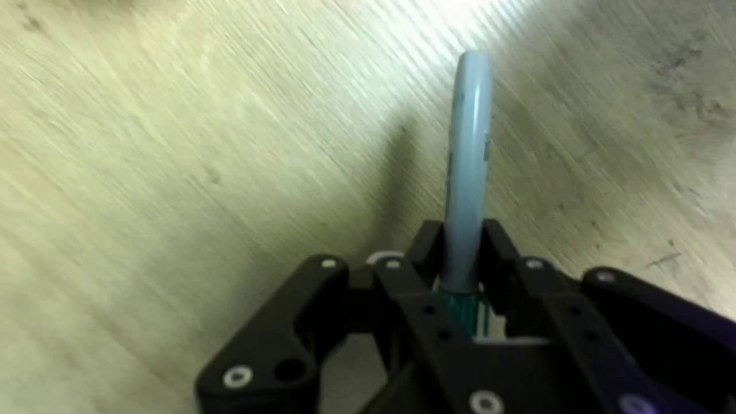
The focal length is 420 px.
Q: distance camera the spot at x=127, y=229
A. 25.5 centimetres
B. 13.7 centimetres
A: A
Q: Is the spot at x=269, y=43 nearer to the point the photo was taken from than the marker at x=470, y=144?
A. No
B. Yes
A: A
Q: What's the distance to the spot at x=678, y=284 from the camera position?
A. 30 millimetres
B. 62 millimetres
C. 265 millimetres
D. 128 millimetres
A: C
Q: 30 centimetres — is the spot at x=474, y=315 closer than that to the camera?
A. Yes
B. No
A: A
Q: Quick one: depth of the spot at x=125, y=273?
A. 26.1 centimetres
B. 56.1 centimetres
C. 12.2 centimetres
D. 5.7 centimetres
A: A
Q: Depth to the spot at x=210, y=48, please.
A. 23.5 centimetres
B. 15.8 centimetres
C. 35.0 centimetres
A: A
